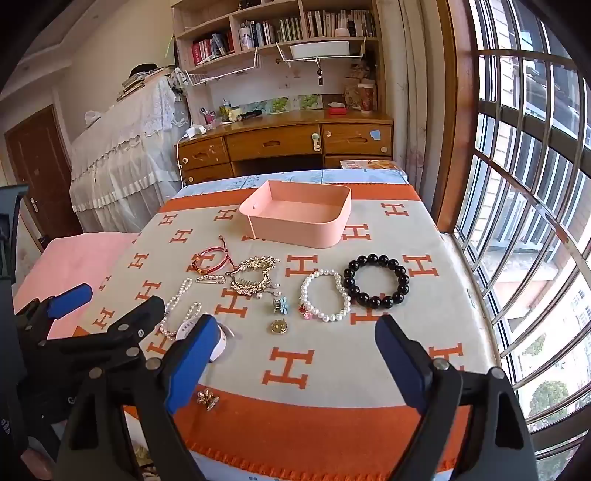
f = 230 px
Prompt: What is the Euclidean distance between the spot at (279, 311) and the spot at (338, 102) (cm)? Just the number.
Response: 147.1

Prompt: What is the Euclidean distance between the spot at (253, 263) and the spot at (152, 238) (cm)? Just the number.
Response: 29.6

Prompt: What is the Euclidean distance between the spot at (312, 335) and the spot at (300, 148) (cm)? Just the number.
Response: 98.0

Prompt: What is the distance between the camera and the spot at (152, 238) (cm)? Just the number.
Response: 45.0

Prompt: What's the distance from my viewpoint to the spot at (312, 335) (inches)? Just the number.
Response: 9.5

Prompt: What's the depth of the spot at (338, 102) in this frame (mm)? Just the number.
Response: 1229

